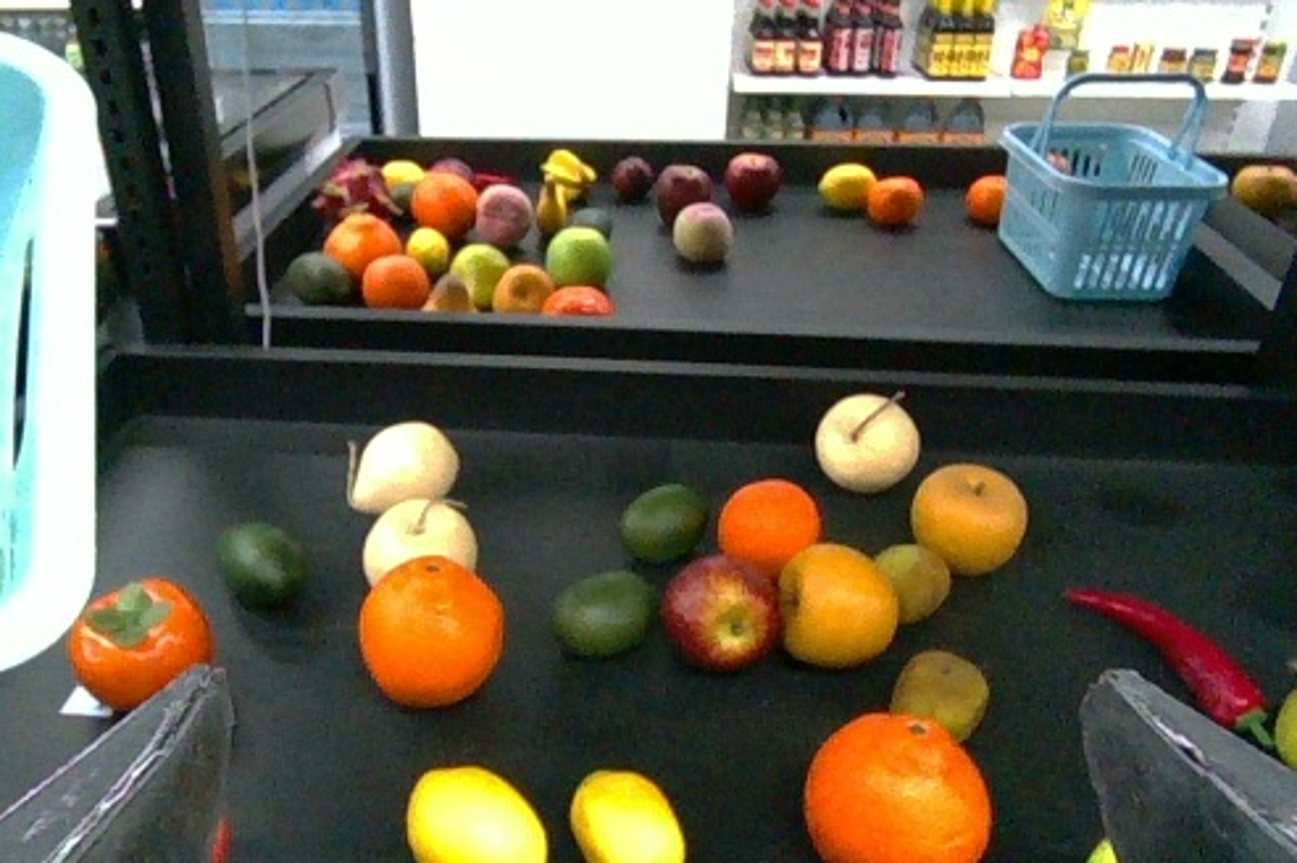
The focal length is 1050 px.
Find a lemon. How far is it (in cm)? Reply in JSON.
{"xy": [630, 835], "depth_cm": 57.6}
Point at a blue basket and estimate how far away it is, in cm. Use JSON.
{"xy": [1108, 206], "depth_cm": 142.1}
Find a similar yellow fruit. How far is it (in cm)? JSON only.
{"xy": [477, 835], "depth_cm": 56.6}
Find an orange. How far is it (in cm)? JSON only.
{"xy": [427, 632], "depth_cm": 68.1}
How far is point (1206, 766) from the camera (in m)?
0.084
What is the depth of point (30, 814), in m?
0.077
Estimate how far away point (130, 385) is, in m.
1.075
